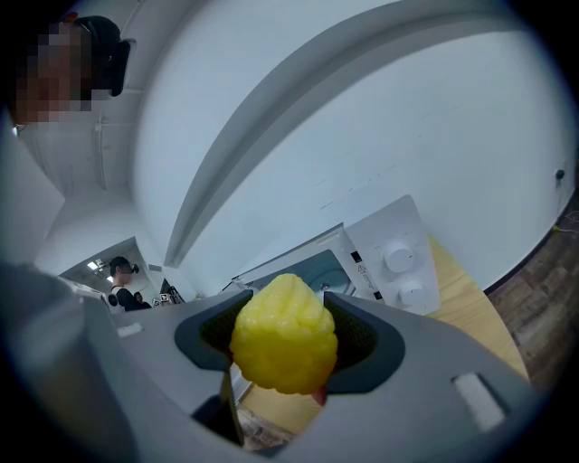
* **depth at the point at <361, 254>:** 18.2 centimeters.
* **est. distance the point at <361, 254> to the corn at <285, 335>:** 16.0 centimeters.
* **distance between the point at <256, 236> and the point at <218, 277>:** 77.2 centimeters.
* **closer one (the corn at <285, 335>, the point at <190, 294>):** The corn at <285, 335>.
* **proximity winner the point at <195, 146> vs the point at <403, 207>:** The point at <403, 207>.
